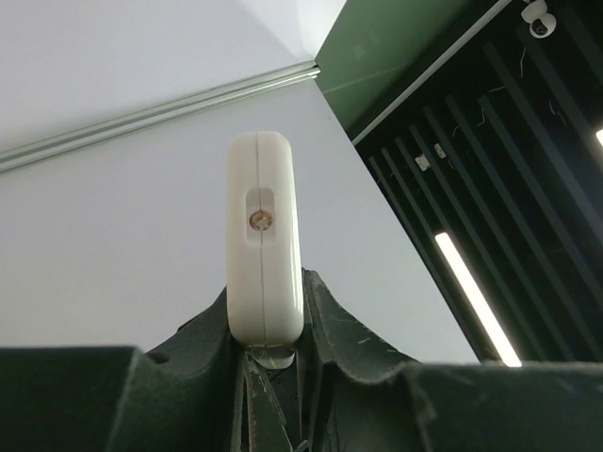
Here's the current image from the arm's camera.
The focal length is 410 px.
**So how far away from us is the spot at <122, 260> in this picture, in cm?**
75.6 centimeters

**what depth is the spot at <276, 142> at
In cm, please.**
9.9 centimeters

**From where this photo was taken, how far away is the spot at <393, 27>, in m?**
1.674 meters

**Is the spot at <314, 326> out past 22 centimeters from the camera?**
No

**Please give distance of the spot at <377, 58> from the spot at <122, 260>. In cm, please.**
149.9 centimeters

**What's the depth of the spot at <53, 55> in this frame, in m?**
0.571 meters

